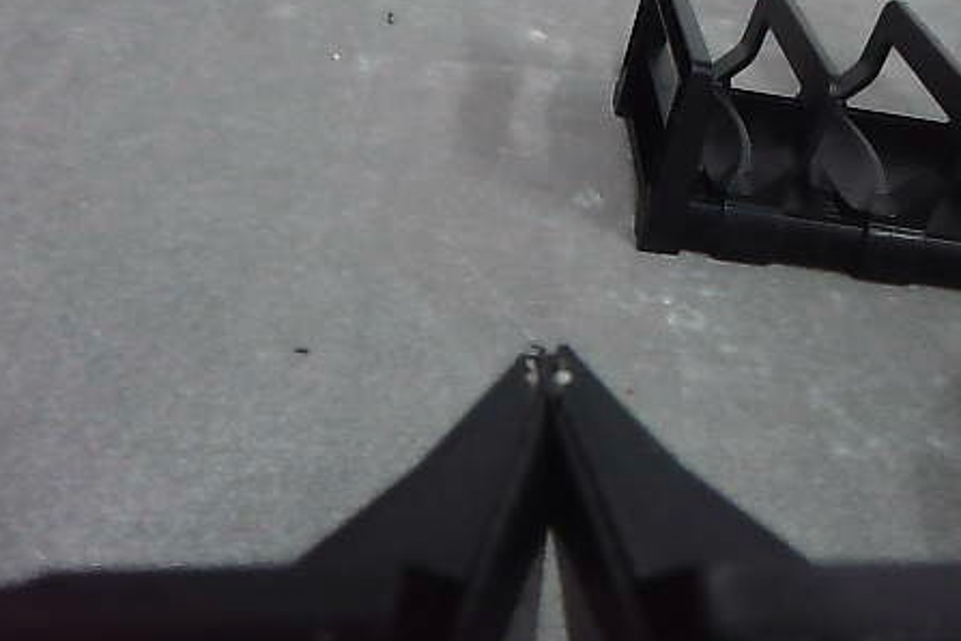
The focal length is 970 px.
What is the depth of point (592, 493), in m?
0.090
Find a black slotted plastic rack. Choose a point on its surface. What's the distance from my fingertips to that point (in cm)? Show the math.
Where the fingertips would meet: pixel (546, 379), depth ~ 13.3 cm
Black slotted plastic rack: pixel (805, 179), depth ~ 41.3 cm
Ahead = object depth - fingertip depth = 41.3 - 13.3 = 28.0 cm
Right of the fingertips ~ 10.9 cm
Down from the fingertips ~ -2.8 cm
Straight-line distance = sqrt(ahead**2 + right**2 + down**2) = sqrt(28.0**2 + 10.9**2 + (-2.8)**2) = 30.2 cm
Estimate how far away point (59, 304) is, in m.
0.288
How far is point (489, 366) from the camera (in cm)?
30.1
